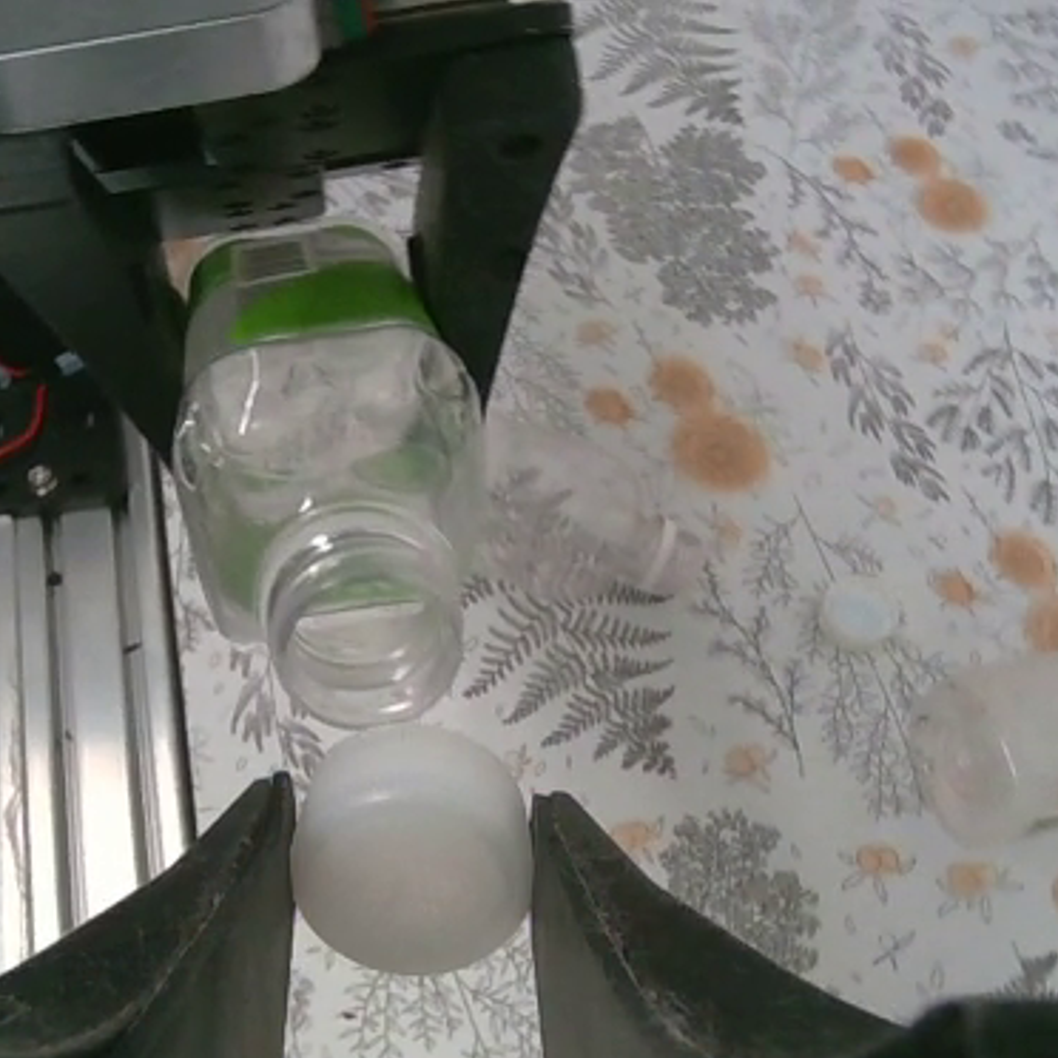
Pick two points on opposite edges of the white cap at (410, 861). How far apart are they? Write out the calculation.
Real size ≈ 3.5 cm
Edge pixels: (410, 723), (410, 974)
Size in the image = 974 - 723 = 251 px
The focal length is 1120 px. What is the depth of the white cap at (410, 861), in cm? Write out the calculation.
Depth = focal length * real size / size in the image = 1120 * 3.5 / 251 = 15.6 cm
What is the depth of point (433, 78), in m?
0.179
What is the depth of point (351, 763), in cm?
14.6
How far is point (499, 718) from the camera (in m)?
0.456
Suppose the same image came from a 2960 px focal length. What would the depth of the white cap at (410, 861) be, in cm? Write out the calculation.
Depth = focal length * real size / size in the image = 2960 * 3.5 / 251 = 41.3 cm
